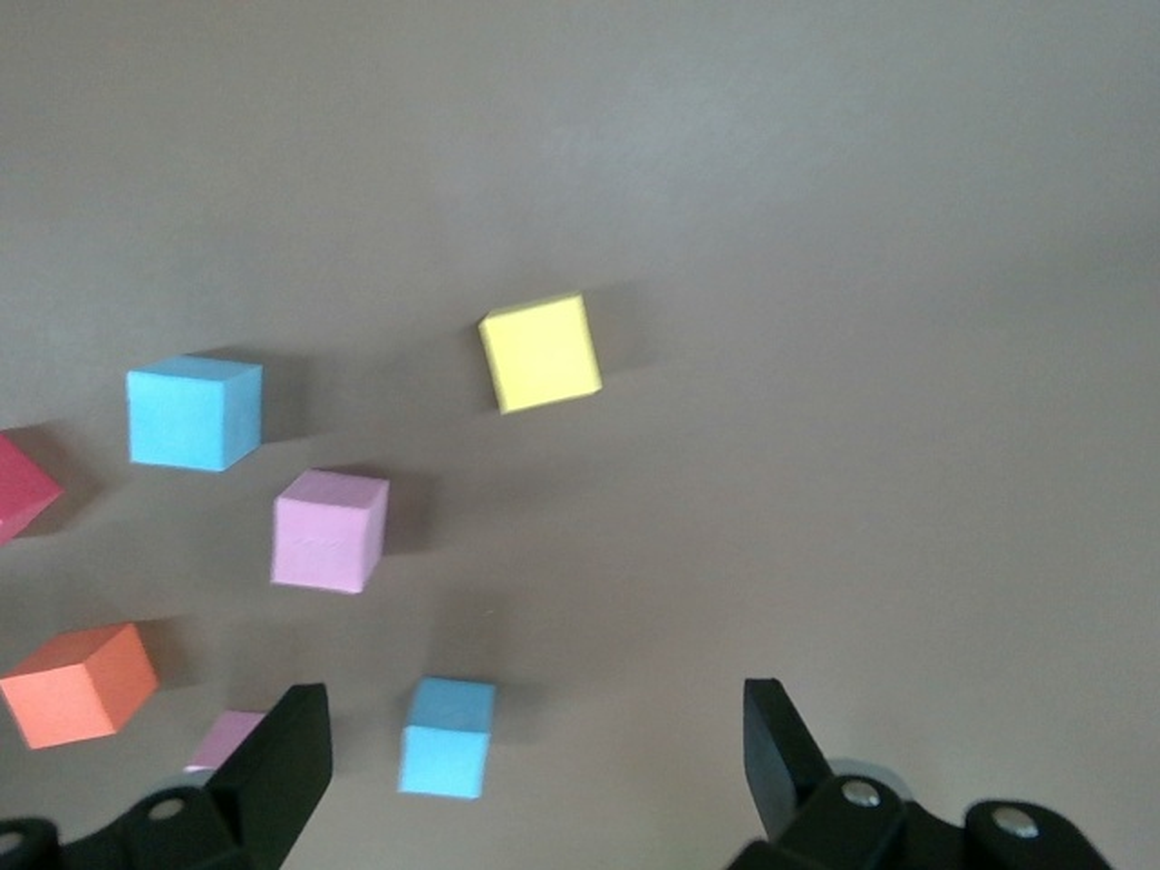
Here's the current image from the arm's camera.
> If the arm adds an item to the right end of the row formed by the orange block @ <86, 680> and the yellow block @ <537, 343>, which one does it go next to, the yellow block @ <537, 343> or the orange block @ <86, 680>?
the yellow block
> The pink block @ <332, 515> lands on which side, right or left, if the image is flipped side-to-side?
right
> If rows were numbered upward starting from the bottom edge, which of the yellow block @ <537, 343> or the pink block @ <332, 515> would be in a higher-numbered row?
the yellow block
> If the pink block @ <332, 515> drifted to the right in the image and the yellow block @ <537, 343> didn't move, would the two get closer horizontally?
yes
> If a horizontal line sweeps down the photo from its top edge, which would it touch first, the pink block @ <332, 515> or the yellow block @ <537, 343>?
the yellow block
